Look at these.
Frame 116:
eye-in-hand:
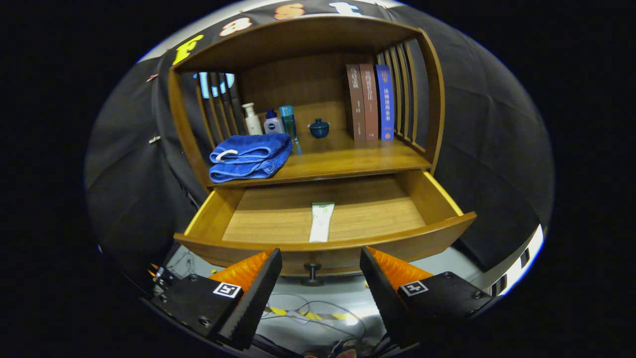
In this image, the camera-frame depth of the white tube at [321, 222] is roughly 351 mm.
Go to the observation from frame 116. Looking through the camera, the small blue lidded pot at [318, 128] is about 478 mm away.
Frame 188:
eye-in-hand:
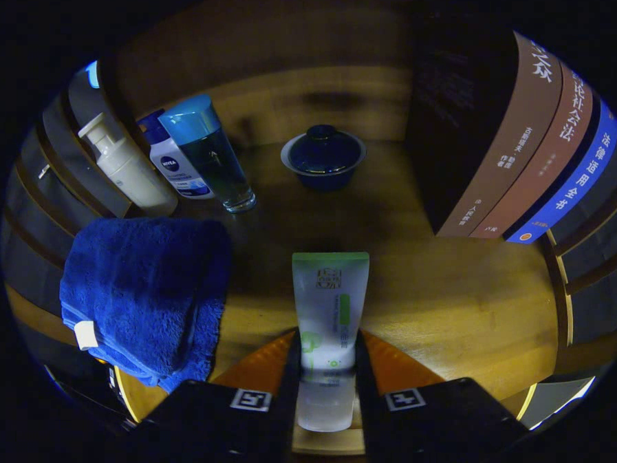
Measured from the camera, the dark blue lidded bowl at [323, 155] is 181 mm away.
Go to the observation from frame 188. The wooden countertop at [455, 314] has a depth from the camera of 138 mm.
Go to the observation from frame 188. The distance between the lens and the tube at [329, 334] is 112 mm.
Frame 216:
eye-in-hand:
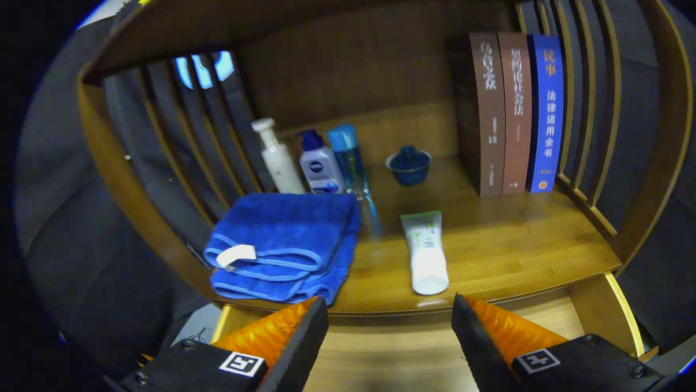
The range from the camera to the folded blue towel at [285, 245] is 279 mm.
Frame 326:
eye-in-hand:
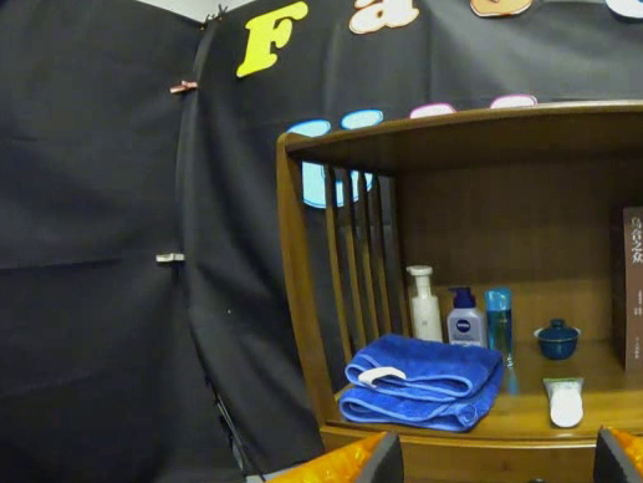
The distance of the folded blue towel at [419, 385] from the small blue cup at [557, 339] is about 252 mm.
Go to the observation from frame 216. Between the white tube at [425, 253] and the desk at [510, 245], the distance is 112 mm.
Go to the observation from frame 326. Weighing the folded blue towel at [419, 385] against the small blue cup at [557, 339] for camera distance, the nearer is the folded blue towel.
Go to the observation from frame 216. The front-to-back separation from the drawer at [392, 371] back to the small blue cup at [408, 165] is 137 mm.
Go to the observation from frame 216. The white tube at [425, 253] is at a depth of 251 mm.
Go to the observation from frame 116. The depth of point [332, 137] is 513 mm.
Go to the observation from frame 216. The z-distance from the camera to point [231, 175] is 403 mm.
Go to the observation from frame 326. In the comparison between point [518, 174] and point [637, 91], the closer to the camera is point [518, 174].
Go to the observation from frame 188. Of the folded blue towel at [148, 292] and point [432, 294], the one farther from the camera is point [432, 294].
